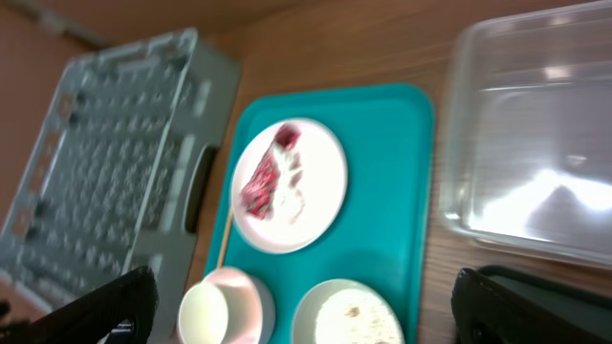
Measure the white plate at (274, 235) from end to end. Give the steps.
Actual size ≈ 18.5 cm
Opposite edges: (288, 119), (288, 251)
Size in pixels = 251 - 119 = 132 px
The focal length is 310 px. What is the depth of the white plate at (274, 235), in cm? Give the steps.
Distance = focal length * actual size / size in pixels = 310 * 18.5 / 132 = 43.4 cm
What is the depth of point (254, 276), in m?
0.434
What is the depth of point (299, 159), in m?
0.438
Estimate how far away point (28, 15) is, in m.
0.794
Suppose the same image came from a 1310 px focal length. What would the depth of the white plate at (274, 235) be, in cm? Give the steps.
Distance = focal length * actual size / size in pixels = 1310 * 18.5 / 132 = 183.6 cm
